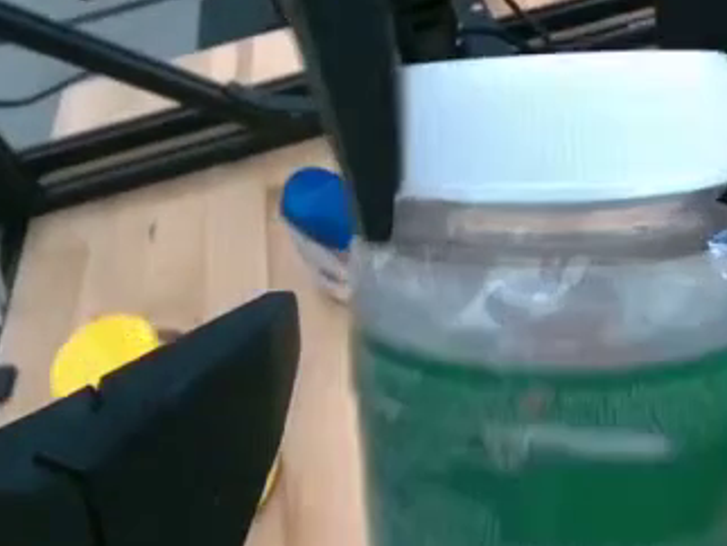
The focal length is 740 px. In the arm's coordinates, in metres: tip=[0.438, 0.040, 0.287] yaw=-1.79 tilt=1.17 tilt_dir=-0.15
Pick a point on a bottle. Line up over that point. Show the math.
Bottle: pixel (570, 289)
Where the gripper would land: (548, 317)
Error right in the picture ≈ 0.004 m
Error up in the picture ≈ -0.011 m, after correcting for the viewing angle (in raw pixels, the point is above the landing spot)
Picture right, in the arm's axes = (cos(yaw), sin(yaw)) = (cos(-1.79), sin(-1.79)) = (-0.217, -0.976)
Picture up, in the arm's axes = (-sin(yaw), cos(yaw)) = (0.976, -0.217)
Move = error right · picture right + error up · picture up = 0.004 · (-0.217, -0.976) + (-0.011) · (0.976, -0.217) = (-0.012, -0.002) m
Goal = tip + move = (0.438, 0.040) + (-0.012, -0.002) = (0.426, 0.038) m
Distance to move = √((-0.012)² + (-0.002)²) = 0.012 m
Lined up already (within 0.02 m)? 0.012 < 0.02, so yes
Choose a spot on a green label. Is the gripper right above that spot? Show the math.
Green label: pixel (570, 483)
Where the gripper would land: (548, 317)
Error right in the picture ≈ 0.001 m
Error up in the picture ≈ -0.027 m
Picture right, in the arm's axes = (cos(yaw), sin(yaw)) = (cos(-1.79), sin(-1.79)) = (-0.217, -0.976)
Picture up, in the arm's axes = (-sin(yaw), cos(yaw)) = (0.976, -0.217)
Move = error right · picture right + error up · picture up = 0.001 · (-0.217, -0.976) + (-0.027) · (0.976, -0.217) = (-0.027, 0.005) m
Goal = tip + move = (0.438, 0.040) + (-0.027, 0.005) = (0.411, 0.045) m
Distance to move = √((-0.027)² + 0.005²) = 0.027 m
Lined up (within 0.02 m)? 0.027 ≥ 0.02, so no
